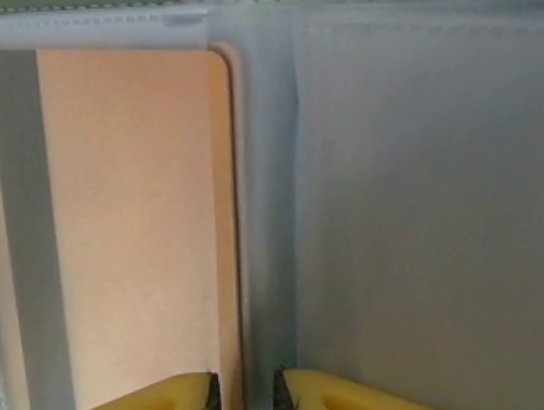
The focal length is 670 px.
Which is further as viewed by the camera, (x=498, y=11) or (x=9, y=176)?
(x=9, y=176)

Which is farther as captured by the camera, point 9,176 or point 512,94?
point 9,176

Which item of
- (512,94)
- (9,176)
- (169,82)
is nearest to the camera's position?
(512,94)

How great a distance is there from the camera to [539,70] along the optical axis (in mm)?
65

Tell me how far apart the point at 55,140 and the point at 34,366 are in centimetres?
4.6

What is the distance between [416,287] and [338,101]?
0.078 feet

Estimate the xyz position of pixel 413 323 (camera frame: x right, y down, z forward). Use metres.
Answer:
(0.017, 0.014, 0.081)

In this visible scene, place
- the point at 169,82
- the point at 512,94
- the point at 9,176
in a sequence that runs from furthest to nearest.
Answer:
1. the point at 9,176
2. the point at 169,82
3. the point at 512,94

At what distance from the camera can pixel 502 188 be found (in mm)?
70

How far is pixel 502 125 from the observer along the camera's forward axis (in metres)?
0.069

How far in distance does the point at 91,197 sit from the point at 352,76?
5.0 centimetres

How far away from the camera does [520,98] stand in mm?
67

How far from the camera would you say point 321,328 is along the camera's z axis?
0.091 m

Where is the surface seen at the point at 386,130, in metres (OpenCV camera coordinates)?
(0.013, -0.009, 0.076)

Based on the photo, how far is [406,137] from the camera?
0.247 feet

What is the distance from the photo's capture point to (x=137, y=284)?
0.106m

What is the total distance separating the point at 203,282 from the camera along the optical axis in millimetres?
98

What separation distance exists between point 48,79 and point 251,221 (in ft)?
0.139

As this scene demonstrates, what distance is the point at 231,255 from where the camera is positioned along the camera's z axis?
9.3 centimetres

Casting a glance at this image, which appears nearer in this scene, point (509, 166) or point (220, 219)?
point (509, 166)

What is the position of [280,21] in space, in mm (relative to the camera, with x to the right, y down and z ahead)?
(1, -23, 82)

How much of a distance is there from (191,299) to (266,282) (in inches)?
0.57

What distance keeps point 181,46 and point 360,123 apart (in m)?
0.028
